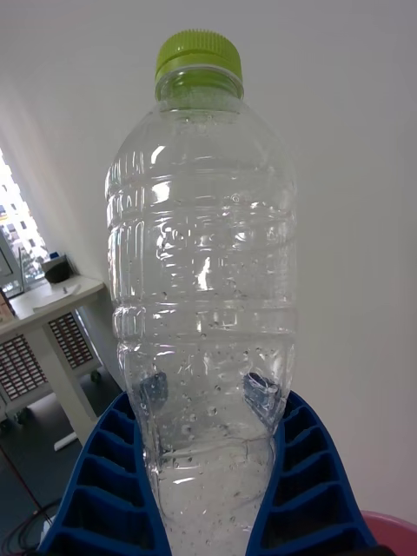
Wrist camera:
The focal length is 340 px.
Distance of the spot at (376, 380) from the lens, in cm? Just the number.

32.7

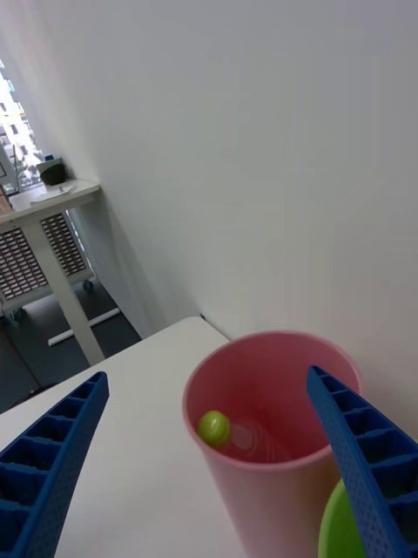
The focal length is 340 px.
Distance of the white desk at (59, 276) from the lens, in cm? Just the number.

144.7

